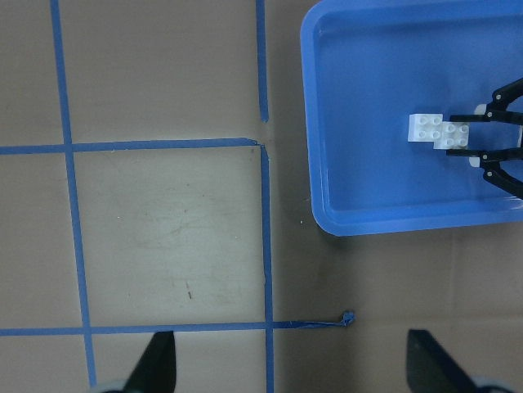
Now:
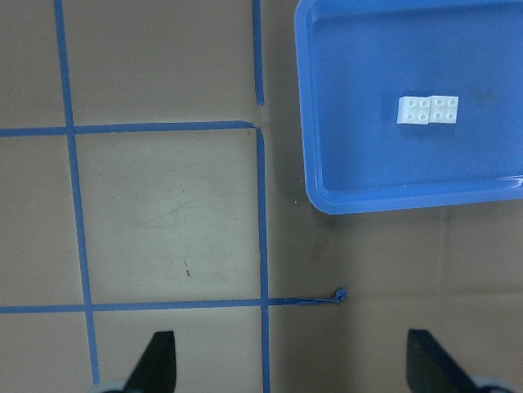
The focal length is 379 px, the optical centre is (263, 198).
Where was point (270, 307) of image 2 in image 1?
[274, 330]
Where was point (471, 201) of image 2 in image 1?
[484, 222]
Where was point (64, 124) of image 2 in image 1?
[62, 142]
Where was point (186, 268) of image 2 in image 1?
[188, 290]
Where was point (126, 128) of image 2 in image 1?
[126, 147]
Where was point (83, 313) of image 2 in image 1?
[82, 336]
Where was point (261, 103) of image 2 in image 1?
[266, 120]
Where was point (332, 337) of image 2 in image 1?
[339, 362]
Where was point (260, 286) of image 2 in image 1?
[264, 309]
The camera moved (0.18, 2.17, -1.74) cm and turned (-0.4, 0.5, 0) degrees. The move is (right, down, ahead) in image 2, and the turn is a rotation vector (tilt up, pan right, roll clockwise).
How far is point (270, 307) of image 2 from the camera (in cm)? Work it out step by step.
In image 1: (274, 330)
Lens distortion: small
With the camera's turn undone = (274, 330) rotated by (0.4, -0.5, 0) degrees = (271, 327)
Disparity in y = 327 − 307 = 20 px
Pixels from centre = 327 − 198 = 129 px
Depth = (focal length × move down − pixels from centre × move ahead) ÷ disparity = (379 × 2.17 − 129 × (-1.74)) ÷ 20 = (822.43 − (-224.46)) ÷ 20 = 1046.89 ÷ 20 = 52.3 cm
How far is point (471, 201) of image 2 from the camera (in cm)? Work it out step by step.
In image 1: (484, 222)
Lens distortion: small
With the camera's turn undone = (484, 222) rotated by (0.4, -0.5, 0) degrees = (479, 219)
Disparity in y = 219 − 201 = 18 px
Pixels from centre = 219 − 198 = 21 px
Depth = (focal length × move down − pixels from centre × move ahead) ÷ disparity = (379 × 2.17 − 21 × (-1.74)) ÷ 18 = (822.43 − (-36.54)) ÷ 18 = 858.97 ÷ 18 = 47.7 cm
